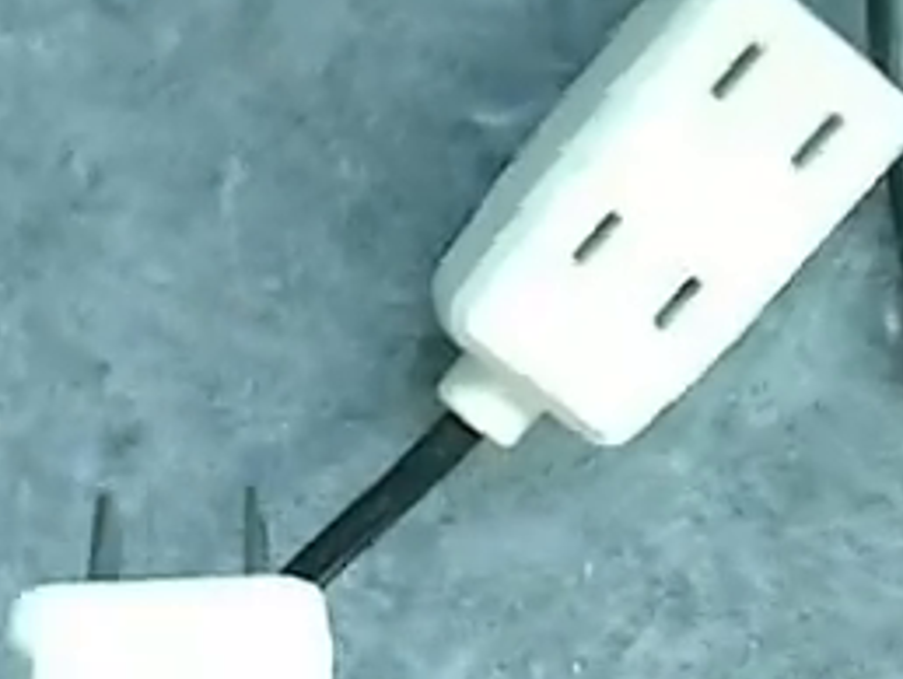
Please tell me how long the white socket block is.
(1) 11.5 centimetres (2) 5.5 centimetres
2
Compared to 1 centimetre, is the white socket block wider?
(1) No (2) Yes
2
